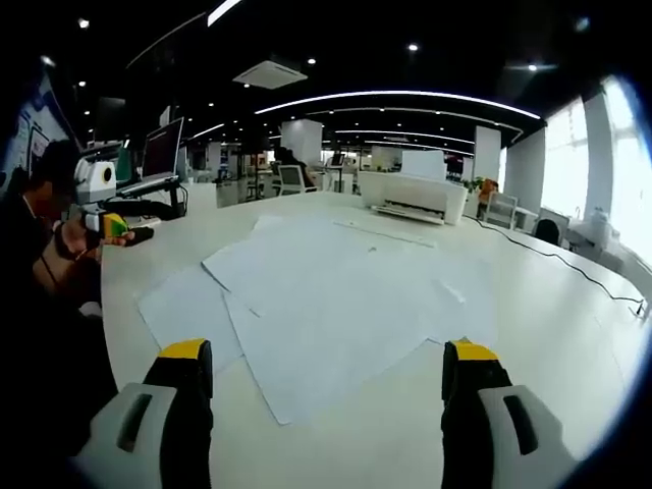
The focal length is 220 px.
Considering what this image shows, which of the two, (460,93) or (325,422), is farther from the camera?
(460,93)

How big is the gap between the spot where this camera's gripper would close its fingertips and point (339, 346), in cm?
7.2

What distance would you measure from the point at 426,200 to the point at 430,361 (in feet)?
2.231

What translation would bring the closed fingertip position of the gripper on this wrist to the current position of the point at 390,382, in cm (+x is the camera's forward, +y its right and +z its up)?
(1.9, 4.2, -5.7)

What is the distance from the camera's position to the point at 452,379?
0.225 ft

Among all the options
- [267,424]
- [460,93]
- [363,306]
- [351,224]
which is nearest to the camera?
[267,424]

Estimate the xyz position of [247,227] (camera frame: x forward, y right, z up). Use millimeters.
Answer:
(526, -206, 51)

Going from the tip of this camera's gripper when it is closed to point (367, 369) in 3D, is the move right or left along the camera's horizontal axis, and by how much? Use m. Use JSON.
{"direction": "right", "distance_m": 0.024}

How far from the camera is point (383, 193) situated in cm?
80.1

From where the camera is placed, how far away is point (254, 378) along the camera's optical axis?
0.476 feet

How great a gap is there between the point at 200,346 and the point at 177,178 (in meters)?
0.839

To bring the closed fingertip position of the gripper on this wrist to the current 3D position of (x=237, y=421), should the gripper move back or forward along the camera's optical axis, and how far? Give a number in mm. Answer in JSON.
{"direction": "back", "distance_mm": 23}

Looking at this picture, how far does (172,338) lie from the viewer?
0.166 metres

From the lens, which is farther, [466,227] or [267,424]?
[466,227]

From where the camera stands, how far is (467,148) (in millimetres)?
4755

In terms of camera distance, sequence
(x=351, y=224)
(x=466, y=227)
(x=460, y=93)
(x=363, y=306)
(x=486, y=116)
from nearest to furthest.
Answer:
(x=363, y=306) → (x=351, y=224) → (x=466, y=227) → (x=460, y=93) → (x=486, y=116)

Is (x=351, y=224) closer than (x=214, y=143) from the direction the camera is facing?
Yes

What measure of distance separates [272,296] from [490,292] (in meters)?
0.335

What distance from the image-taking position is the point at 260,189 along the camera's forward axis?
4711 mm

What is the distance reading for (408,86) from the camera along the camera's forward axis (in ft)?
9.843

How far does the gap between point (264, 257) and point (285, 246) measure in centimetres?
6.3

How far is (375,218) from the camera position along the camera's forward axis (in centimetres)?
68.2

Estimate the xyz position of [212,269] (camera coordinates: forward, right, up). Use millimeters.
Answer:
(308, -183, -35)

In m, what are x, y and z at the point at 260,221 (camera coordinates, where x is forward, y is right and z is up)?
(0.582, -0.188, 0.073)

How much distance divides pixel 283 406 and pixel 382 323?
5.43 inches

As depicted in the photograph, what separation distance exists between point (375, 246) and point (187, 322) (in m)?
0.369

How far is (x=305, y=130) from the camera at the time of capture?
5.362 metres
